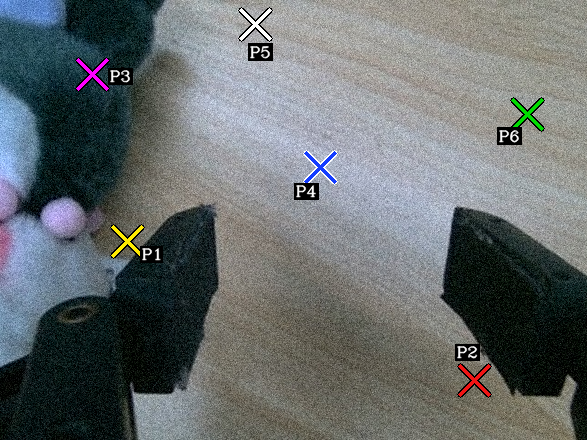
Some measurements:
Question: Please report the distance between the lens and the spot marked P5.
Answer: approx. 0.155 m

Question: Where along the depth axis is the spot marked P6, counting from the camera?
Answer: approx. 0.160 m

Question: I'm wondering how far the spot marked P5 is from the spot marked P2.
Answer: approx. 0.155 m

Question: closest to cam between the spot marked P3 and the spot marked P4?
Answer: the spot marked P3

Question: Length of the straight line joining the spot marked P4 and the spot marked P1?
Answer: approx. 0.072 m

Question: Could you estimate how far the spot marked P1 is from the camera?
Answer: approx. 0.135 m

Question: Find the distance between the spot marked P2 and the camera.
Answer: approx. 0.138 m

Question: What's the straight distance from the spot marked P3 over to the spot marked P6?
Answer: approx. 0.157 m

